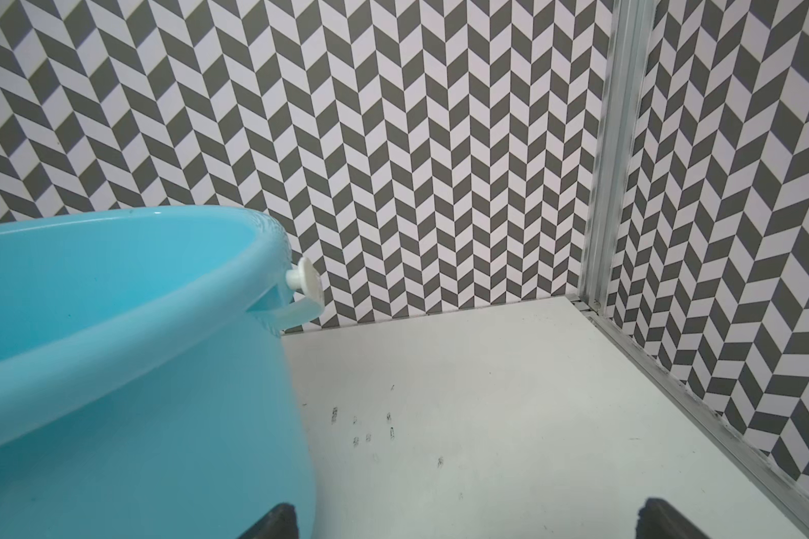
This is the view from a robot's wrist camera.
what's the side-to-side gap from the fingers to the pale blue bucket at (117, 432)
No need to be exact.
Left: 9 cm

